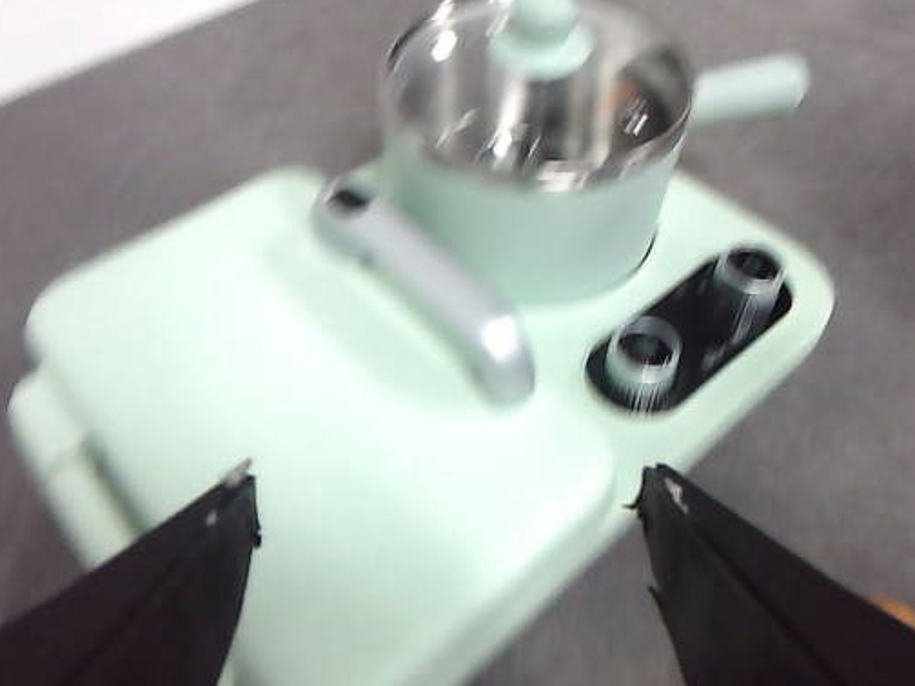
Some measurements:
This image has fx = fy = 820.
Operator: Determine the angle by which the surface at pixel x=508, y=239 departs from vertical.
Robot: 1°.
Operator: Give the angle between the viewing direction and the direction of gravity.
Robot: 38°.
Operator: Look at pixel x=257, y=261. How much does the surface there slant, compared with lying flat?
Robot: 2°.
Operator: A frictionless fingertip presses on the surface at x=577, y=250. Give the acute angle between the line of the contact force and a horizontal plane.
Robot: 2°.
